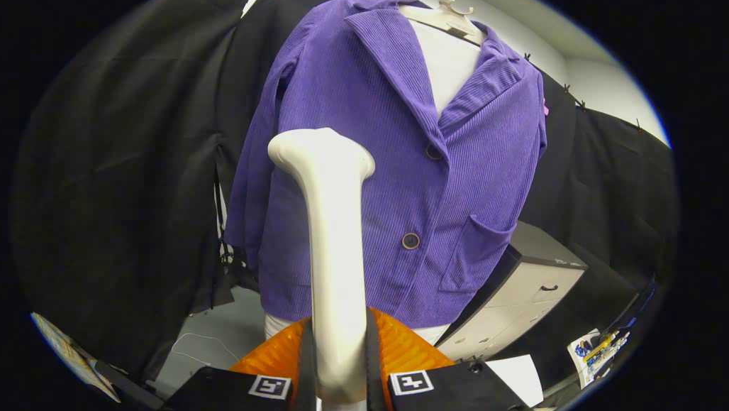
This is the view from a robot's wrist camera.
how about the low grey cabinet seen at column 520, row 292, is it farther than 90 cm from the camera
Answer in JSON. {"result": false}
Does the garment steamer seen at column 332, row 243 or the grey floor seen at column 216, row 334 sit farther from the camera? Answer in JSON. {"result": "grey floor"}
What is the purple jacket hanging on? The purple jacket is hanging on a cream hanger.
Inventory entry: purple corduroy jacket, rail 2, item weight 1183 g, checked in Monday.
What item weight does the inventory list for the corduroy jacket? The inventory lists an item weight of 1183 g.
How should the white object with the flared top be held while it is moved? Grip it firmly by its narrow shaft and keep it upright so it doesn't twist or slip.
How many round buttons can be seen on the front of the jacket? Two round buttons can be seen on the front of the jacket.
